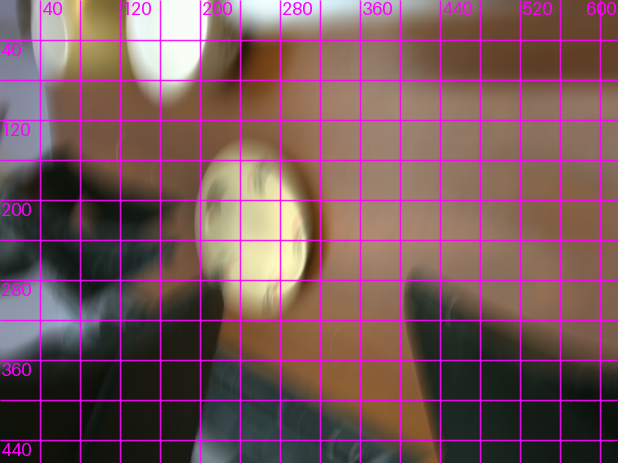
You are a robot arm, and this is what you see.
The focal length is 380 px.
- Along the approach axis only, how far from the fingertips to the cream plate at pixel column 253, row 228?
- 17.2 cm
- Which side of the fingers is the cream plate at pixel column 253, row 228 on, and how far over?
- 6.3 cm left
